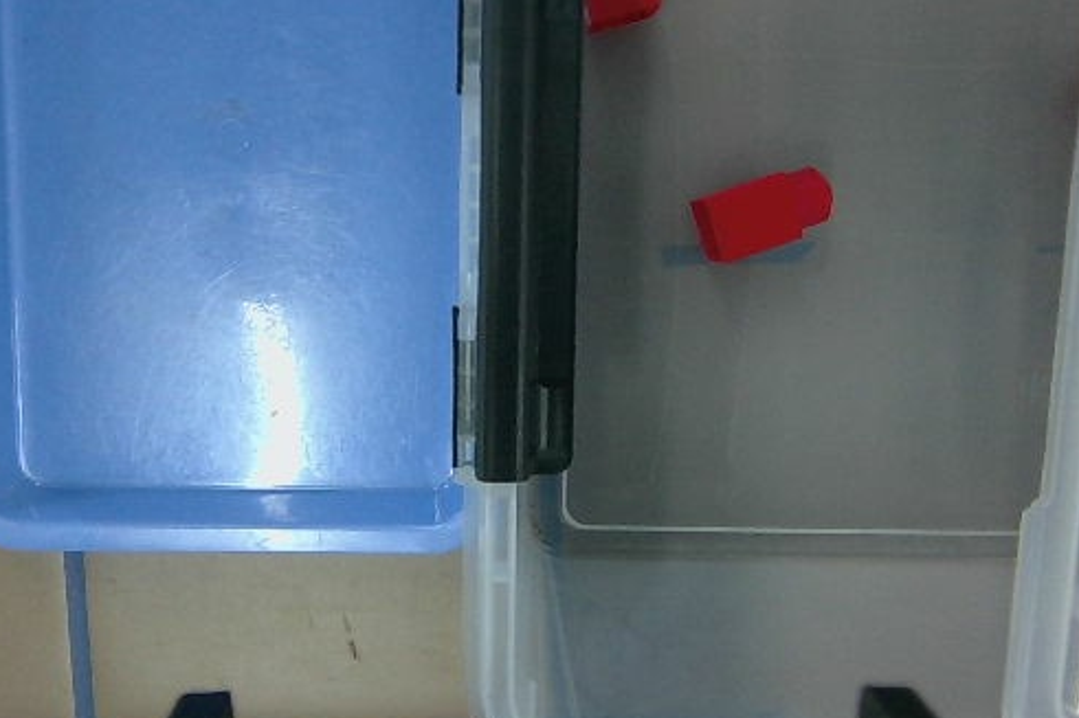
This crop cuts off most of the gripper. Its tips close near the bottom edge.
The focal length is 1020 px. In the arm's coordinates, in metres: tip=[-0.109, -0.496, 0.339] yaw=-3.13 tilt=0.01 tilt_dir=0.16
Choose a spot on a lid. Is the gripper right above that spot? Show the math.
Lid: at (192, 12)
Where the gripper would land: (516, 459)
Offset right in the image ≈ -0.145 m
Offset up in the image ≈ 0.176 m
Image right, in the arm's axes = (cos(yaw), sin(yaw)) = (cos(-3.13), sin(-3.13)) = (-1.000, -0.012)
Image up, in the arm's axes = (-sin(yaw), cos(yaw)) = (0.012, -1.000)
Move = offset right * image right + offset up * image up = -0.145 * (-1.000, -0.012) + 0.176 * (0.012, -1.000) = (0.147, -0.174) m
Target = tip + move = (-0.109, -0.496) + (0.147, -0.174) = (0.038, -0.670) m
Distance to move = sqrt(0.147^2 + (-0.174)^2) = 0.228 m
Lined up (within 0.02 m)? 0.228 >= 0.02, so no
